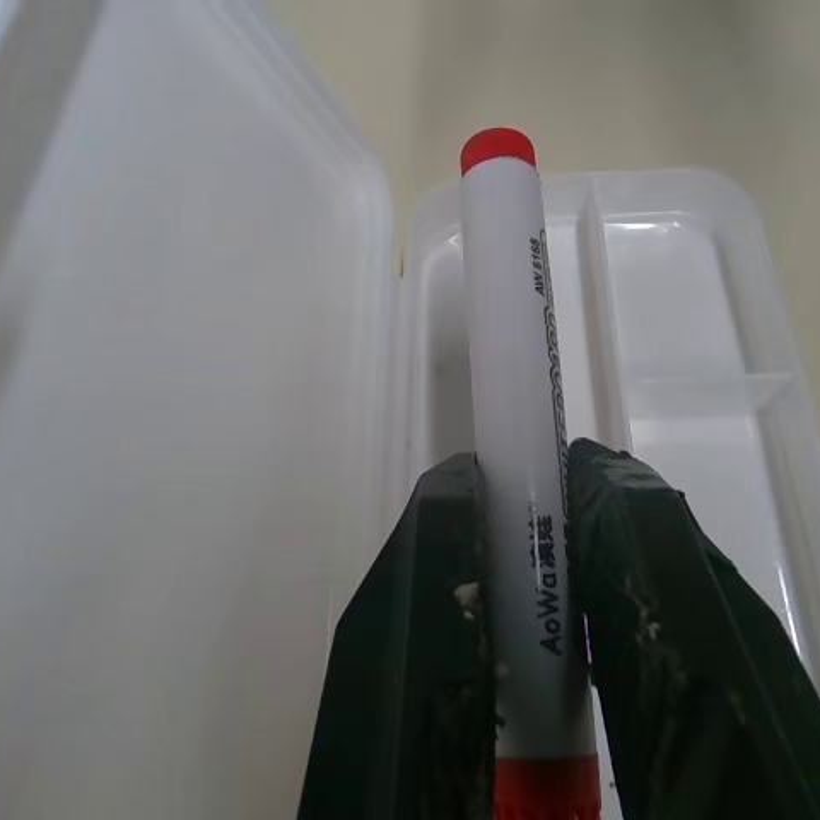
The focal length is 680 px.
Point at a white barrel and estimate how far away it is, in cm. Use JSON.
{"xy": [506, 342], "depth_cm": 9.9}
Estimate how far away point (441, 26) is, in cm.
22.7
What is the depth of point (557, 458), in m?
0.092
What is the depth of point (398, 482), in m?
0.147
